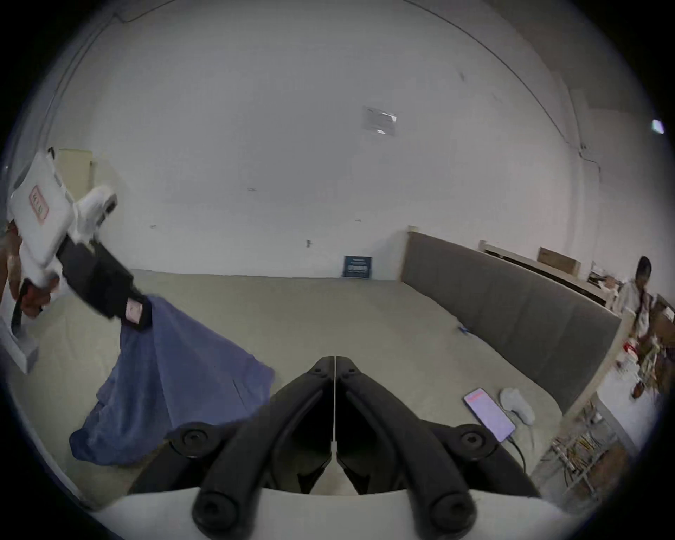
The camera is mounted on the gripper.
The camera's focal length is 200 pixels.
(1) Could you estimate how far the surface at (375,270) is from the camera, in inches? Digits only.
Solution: 49.8
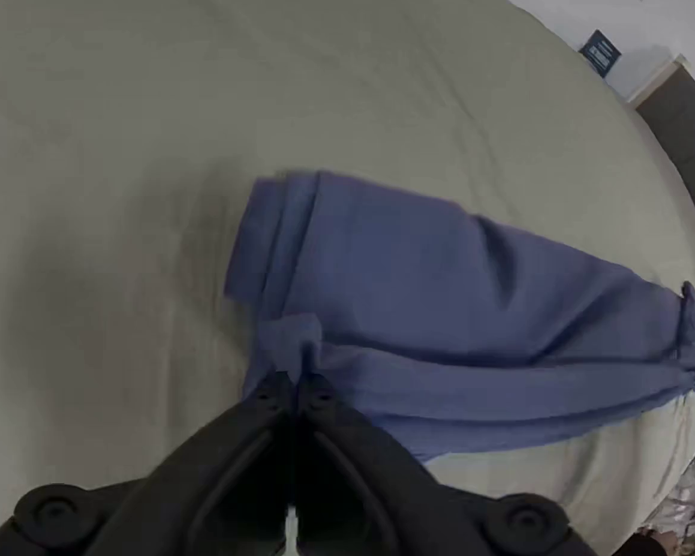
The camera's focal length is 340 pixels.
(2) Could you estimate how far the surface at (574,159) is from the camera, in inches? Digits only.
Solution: 13.2
